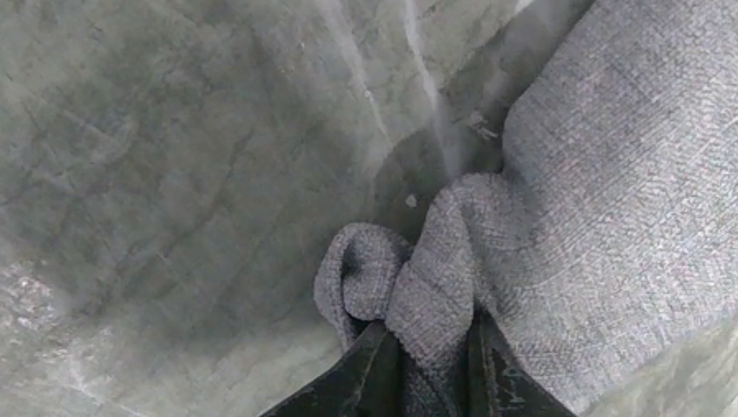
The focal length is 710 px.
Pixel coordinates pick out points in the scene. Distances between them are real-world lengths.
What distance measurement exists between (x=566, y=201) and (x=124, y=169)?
75mm

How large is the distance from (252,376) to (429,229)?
1.96 inches

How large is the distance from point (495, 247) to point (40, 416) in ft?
0.289

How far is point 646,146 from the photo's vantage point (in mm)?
122

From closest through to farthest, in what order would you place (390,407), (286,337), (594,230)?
1. (390,407)
2. (594,230)
3. (286,337)

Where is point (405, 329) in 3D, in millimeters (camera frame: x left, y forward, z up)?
(-7, 127, -22)

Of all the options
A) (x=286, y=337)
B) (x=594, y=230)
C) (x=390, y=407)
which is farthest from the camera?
(x=286, y=337)

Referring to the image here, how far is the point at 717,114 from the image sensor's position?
123mm

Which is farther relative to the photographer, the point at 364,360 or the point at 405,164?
the point at 405,164

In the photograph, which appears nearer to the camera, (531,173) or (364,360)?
(364,360)

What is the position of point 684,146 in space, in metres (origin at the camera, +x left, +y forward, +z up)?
(-0.057, 0.123, 0.011)

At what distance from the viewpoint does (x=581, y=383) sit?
14.3 centimetres

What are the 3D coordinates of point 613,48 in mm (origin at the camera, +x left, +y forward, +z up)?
(-45, 128, 30)

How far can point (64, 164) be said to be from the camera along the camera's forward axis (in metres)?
0.117

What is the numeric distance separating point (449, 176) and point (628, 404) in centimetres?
11.5

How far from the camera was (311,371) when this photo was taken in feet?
0.508

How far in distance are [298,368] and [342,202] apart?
0.129 feet

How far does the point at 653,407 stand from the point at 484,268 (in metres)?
0.128

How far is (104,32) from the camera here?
0.362ft

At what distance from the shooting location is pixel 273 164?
0.130 meters

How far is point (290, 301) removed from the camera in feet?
0.473

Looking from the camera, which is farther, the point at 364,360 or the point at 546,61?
the point at 546,61

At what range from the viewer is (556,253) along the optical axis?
125mm
